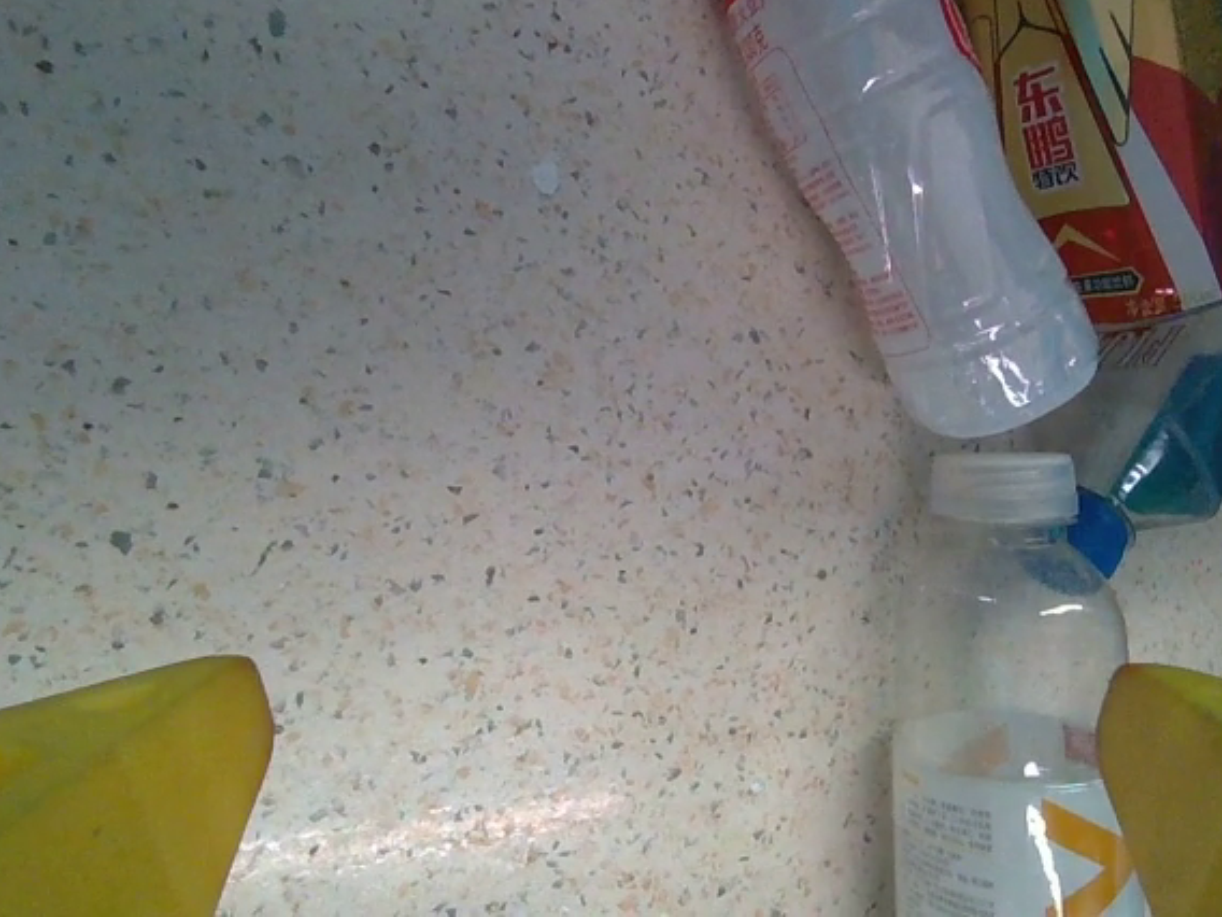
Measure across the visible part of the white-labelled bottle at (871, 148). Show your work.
Real size: about 4.9 cm
Opposite edges: (799, 180), (989, 99)
Size in pixels = sqrt((989 - 799)^2 + (180 - 99)^2) = 207 px
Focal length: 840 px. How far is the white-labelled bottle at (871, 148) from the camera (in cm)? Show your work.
Distance = focal length * real size / size in pixels = 840 * 4.9 / 207 = 19.9 cm
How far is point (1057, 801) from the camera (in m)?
0.212
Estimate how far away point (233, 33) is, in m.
0.162
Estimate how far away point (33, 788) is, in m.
0.064
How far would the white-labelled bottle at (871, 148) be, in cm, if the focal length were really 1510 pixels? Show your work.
Distance = focal length * real size / size in pixels = 1510 * 4.9 / 207 = 35.7 cm
